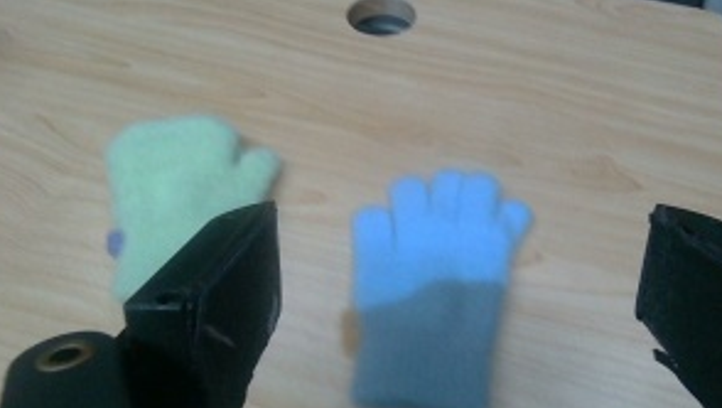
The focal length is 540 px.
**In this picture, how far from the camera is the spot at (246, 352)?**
approx. 82 millimetres

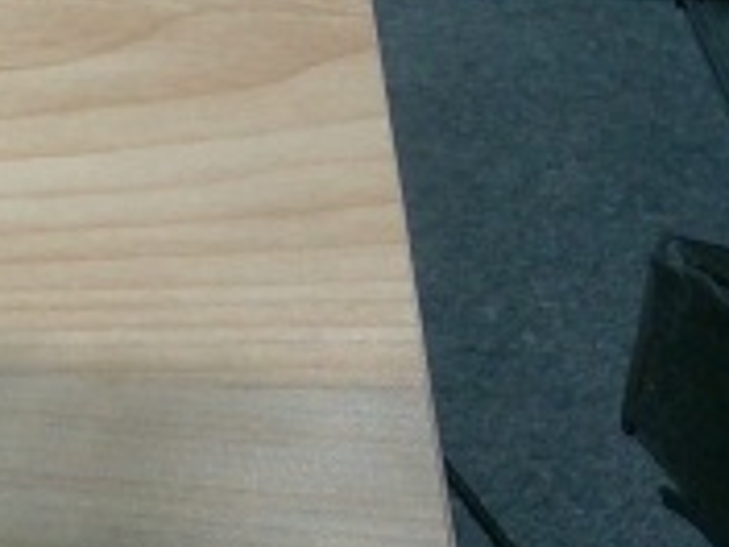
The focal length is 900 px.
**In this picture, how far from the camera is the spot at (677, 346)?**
approx. 92 millimetres

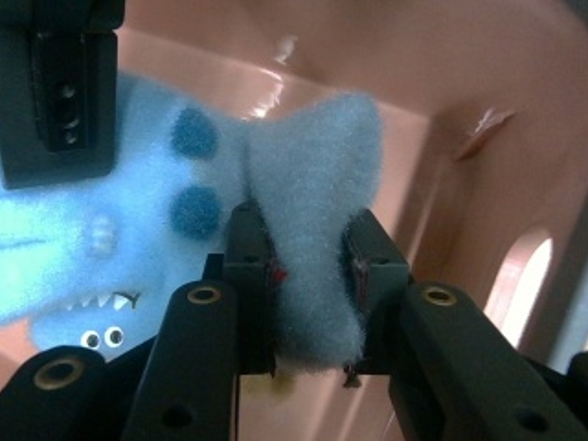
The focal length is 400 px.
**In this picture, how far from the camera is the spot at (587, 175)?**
approx. 90 millimetres

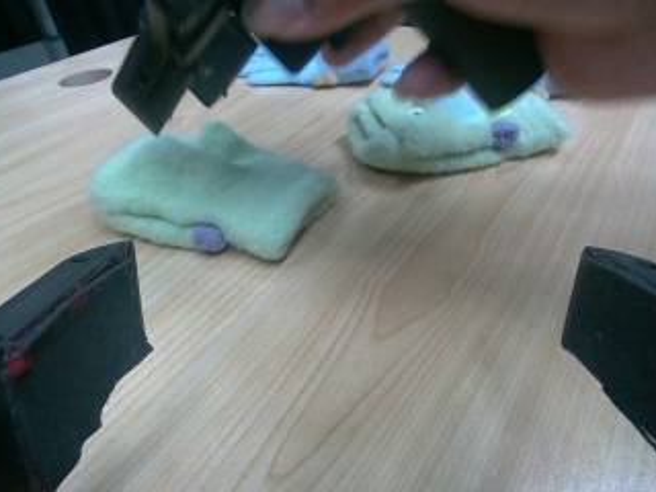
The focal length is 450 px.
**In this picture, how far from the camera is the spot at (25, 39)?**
approx. 1513 millimetres

